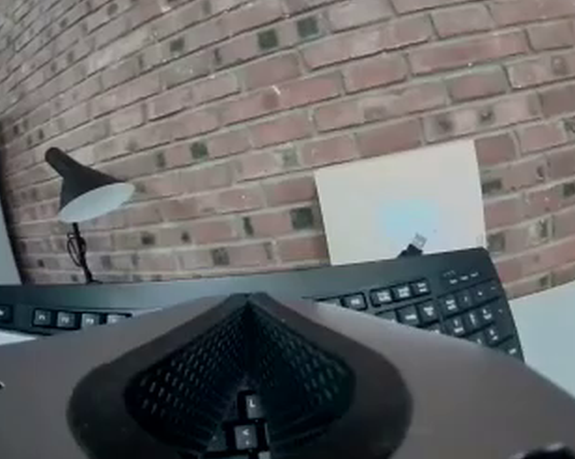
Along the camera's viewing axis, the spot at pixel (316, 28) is 43 centimeters out.
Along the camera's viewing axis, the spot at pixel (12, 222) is 79 centimeters out.
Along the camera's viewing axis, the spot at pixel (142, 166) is 59 centimeters out.
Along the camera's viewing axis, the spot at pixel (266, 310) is 10 centimeters out.
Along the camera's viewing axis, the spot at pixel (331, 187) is 43 centimeters out.
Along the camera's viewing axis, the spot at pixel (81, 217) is 46 centimeters out.
